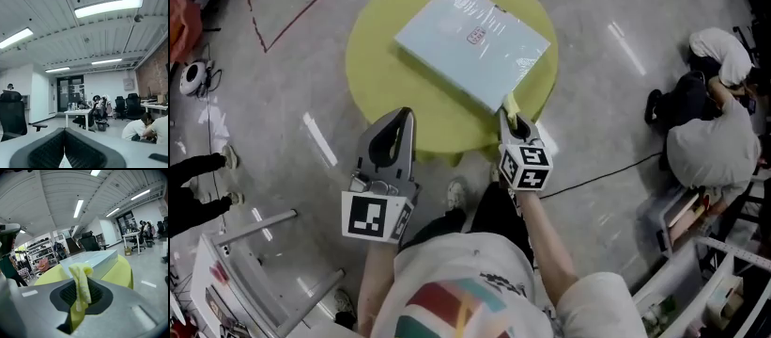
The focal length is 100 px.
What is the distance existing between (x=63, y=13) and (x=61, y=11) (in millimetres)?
67

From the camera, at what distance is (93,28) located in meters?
2.140

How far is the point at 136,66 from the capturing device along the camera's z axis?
15.940 ft

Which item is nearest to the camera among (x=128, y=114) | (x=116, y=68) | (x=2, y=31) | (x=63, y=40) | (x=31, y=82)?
(x=2, y=31)

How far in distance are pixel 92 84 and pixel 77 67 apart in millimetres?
1282

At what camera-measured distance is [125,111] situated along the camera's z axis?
4.593 metres

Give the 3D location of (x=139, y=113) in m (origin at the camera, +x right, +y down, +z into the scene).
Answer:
(1.839, 0.946, 3.003)

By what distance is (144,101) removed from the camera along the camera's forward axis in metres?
3.390

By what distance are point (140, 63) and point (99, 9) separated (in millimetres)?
3689

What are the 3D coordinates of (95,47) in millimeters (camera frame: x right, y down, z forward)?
(431, -1289, 3282)

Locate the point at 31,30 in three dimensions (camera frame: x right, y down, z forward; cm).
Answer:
(-102.8, -110.5, 157.9)

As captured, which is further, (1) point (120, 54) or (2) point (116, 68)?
(2) point (116, 68)

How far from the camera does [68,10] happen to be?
5.533 feet

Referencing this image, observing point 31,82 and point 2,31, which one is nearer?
point 2,31

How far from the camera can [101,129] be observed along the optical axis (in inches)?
116.76

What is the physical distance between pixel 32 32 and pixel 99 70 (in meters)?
4.079

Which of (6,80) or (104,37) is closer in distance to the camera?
(104,37)

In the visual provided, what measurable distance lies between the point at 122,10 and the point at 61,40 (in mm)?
1817

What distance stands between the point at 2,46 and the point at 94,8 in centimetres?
228.0

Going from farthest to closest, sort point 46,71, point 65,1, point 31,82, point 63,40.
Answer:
1. point 46,71
2. point 31,82
3. point 63,40
4. point 65,1

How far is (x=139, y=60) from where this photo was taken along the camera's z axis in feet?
14.412

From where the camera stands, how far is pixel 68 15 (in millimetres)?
1802

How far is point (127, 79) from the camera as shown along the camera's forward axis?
530.0cm
